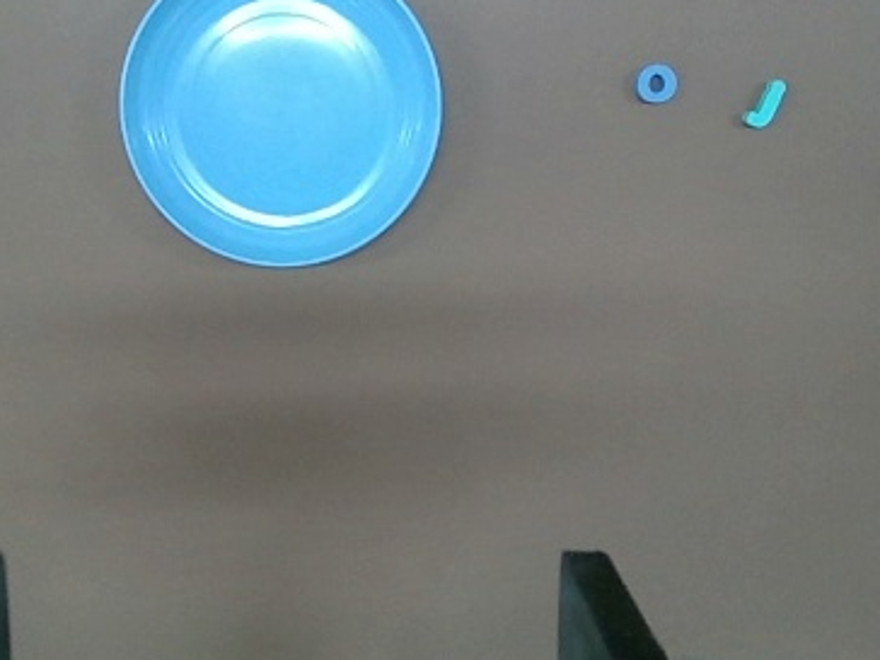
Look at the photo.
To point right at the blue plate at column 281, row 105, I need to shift 3.1 centimetres to the left and 9.6 centimetres up.
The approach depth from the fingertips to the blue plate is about 43.6 centimetres.
